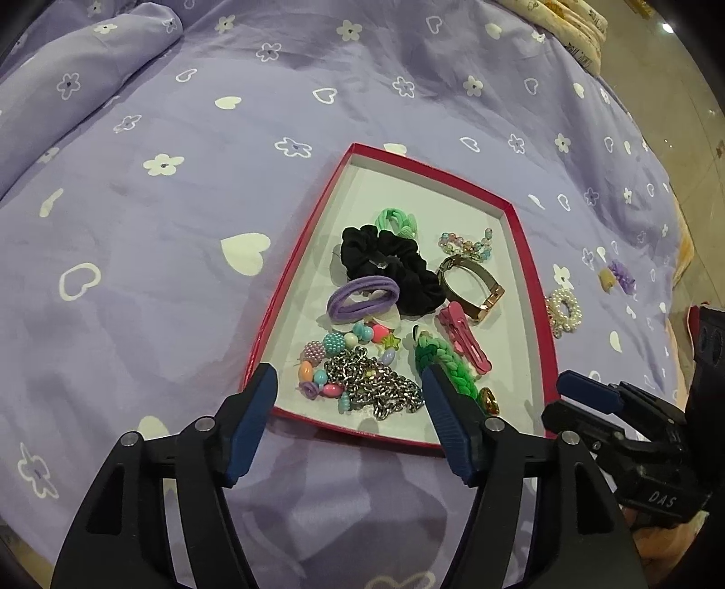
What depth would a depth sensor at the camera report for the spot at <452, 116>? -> 38.9 centimeters.
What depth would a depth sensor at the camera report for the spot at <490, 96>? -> 37.6 centimeters.
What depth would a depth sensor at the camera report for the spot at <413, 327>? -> 19.7 centimeters.
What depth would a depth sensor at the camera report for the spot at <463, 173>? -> 34.5 centimeters.
